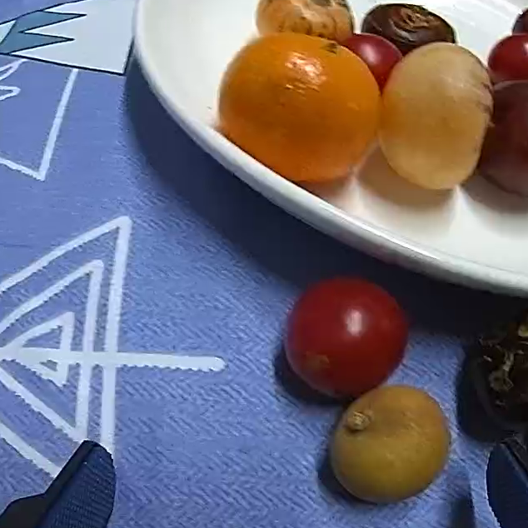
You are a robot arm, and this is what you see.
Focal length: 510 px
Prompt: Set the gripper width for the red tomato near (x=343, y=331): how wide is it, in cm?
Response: Around 2.8cm, I'd say.

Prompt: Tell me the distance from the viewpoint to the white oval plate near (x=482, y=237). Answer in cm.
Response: About 16.1cm from the camera.

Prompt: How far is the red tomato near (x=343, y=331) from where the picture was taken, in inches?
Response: The depth is 4.6in.

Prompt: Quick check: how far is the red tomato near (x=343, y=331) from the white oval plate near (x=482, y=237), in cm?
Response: approx 7.3cm

